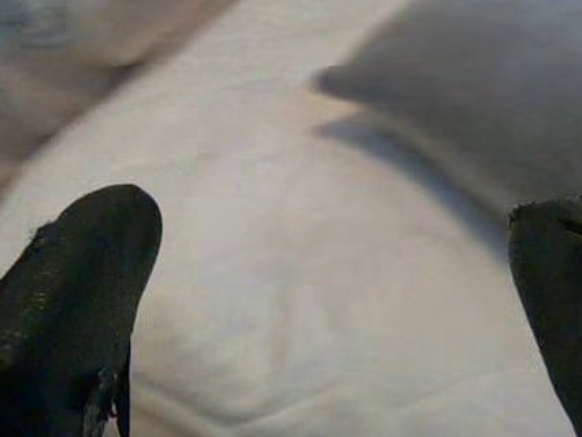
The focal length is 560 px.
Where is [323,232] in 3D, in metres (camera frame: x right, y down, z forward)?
(0.024, 0.010, 0.406)

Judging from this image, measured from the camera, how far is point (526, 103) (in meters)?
0.306

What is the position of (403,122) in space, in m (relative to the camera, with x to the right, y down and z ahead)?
(0.077, -0.066, 0.381)

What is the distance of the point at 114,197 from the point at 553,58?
0.283 meters

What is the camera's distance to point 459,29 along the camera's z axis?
346 mm

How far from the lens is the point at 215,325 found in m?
0.380

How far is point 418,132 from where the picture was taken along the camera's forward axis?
0.371 meters

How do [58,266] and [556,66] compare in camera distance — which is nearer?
[58,266]

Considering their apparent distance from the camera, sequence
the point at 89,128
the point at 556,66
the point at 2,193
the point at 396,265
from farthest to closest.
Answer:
1. the point at 89,128
2. the point at 2,193
3. the point at 396,265
4. the point at 556,66

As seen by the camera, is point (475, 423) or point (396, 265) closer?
point (475, 423)

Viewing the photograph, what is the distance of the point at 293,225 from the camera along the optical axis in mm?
414

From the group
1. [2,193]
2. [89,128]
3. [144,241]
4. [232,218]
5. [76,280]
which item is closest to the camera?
[76,280]

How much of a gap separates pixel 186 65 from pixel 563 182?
0.421 meters

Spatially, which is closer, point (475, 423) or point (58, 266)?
point (58, 266)

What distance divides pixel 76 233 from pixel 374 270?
0.314 metres

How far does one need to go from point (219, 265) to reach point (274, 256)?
0.040 metres

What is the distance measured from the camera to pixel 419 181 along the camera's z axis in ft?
1.392

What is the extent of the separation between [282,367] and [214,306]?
0.065 metres

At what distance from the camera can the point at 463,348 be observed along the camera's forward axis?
34.0 cm

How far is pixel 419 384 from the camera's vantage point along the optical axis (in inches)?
13.24

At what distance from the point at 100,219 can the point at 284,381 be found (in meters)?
0.289

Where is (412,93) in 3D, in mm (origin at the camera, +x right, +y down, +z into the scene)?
(81, -82, 366)

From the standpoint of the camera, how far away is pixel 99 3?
1.815 feet
